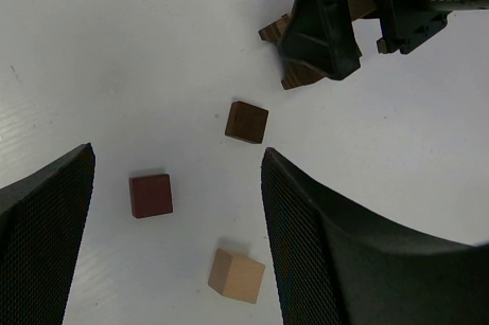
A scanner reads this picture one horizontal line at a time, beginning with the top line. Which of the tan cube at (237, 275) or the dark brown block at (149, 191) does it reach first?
the dark brown block
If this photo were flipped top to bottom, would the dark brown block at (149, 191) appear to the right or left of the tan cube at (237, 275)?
left
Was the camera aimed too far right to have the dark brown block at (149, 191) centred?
yes
